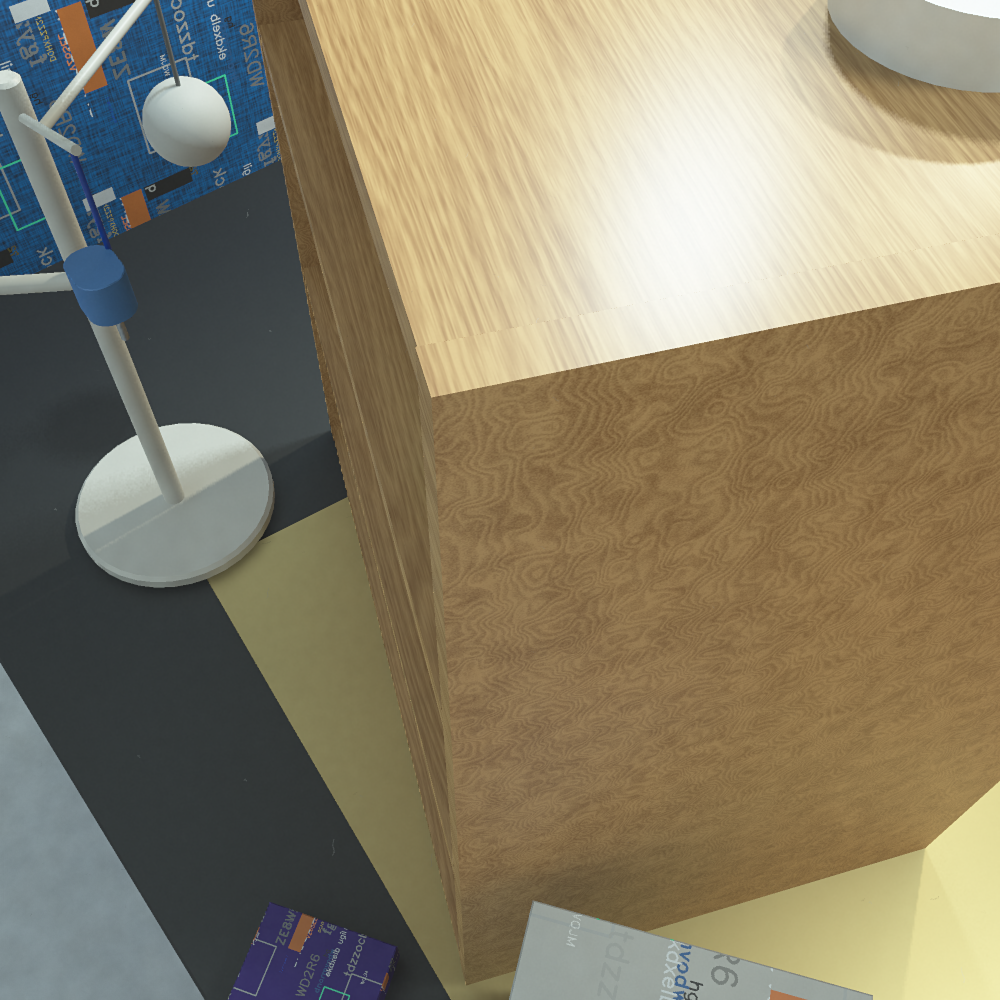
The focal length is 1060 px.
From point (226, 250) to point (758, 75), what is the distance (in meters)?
0.85

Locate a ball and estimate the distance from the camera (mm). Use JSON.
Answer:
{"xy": [186, 121], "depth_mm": 680}

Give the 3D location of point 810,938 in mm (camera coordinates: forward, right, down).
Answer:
(675, 197, 278)

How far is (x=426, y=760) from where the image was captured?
53.9 centimetres

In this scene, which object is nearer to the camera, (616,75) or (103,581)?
(616,75)

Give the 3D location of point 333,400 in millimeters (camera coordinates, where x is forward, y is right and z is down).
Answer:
(860, -135, -80)

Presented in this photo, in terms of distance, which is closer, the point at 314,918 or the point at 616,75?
the point at 616,75

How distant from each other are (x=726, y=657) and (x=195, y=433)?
0.64 meters

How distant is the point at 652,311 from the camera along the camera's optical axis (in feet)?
0.71

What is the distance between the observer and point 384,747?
2.442 feet

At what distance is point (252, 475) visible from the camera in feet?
2.83

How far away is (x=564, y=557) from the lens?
0.872ft

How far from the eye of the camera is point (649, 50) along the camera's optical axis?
27.1cm

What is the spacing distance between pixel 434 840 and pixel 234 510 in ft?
1.01

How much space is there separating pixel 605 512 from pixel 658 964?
29.5 centimetres

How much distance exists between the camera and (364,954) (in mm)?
642

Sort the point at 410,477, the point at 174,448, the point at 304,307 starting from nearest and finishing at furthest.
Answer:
the point at 410,477 → the point at 174,448 → the point at 304,307

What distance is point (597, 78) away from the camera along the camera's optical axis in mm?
264
